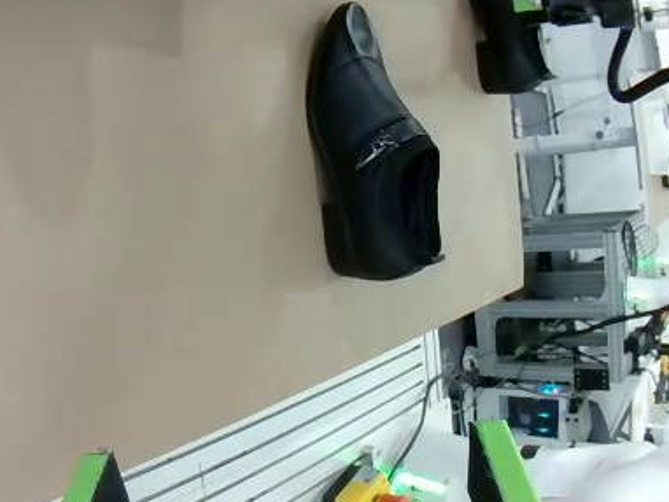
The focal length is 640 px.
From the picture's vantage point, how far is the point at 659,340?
2.661m

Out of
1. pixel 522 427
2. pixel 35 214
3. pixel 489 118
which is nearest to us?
pixel 35 214

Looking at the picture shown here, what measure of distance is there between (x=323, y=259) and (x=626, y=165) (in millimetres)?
4001

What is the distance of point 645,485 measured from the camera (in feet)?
2.266

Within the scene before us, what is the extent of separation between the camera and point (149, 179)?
442mm

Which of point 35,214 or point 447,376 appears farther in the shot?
point 447,376

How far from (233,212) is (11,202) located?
0.192m

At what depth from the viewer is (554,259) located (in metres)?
2.994

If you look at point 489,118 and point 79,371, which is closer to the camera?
point 79,371

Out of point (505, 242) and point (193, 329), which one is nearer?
point (193, 329)

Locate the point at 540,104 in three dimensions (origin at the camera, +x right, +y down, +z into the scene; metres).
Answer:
(1.351, -0.961, 3.956)

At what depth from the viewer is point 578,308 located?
8.641 feet

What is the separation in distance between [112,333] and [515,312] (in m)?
2.665

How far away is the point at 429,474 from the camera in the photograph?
899mm

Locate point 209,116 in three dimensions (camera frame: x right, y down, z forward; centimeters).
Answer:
(-9.8, -10.7, 48.8)

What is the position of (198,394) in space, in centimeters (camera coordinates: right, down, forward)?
(-10.4, 11.0, 47.3)

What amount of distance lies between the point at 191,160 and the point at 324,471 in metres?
0.506

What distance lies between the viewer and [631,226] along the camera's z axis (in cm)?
271.4

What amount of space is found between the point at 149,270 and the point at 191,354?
0.075 metres

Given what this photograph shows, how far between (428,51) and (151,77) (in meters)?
0.444

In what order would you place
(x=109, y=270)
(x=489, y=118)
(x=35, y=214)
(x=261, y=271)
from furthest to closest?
(x=489, y=118), (x=261, y=271), (x=109, y=270), (x=35, y=214)

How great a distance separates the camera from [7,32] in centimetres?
34.9

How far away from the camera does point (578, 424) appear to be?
8.993 feet
